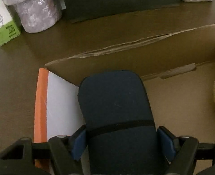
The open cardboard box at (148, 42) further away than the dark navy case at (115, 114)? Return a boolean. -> True
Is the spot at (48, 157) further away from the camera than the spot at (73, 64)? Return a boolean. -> False
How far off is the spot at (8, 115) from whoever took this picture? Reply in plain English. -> About 0.240m.
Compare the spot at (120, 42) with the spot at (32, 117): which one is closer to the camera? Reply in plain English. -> Looks like the spot at (32, 117).
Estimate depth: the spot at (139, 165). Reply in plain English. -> 0.120m.
